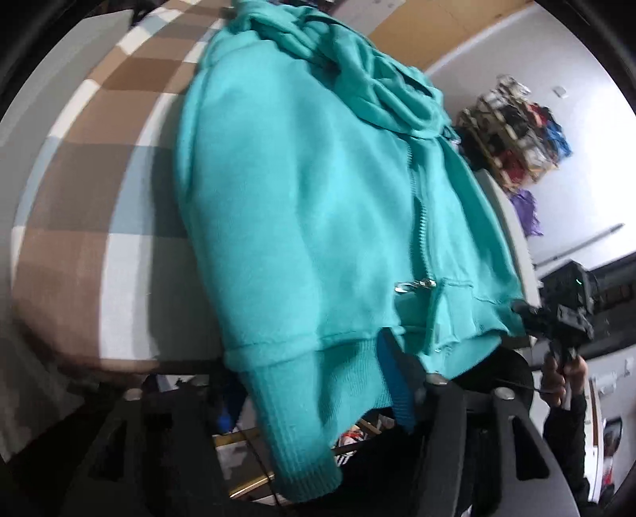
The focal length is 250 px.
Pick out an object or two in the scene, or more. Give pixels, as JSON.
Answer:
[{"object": "zip hoodie", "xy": [301, 206]}, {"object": "checked bedcover", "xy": [80, 190]}]

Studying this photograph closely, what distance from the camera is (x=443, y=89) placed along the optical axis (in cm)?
131.5

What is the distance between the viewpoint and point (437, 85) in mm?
1349

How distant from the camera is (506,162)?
914 mm

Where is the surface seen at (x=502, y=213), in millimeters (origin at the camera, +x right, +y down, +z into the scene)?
(370, -114, 377)

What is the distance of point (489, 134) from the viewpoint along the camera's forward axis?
0.968 meters

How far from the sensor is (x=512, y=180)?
0.915 m

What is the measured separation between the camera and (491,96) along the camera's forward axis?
839mm

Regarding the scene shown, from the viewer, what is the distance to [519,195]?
0.902m

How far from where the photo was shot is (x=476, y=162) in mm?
1102
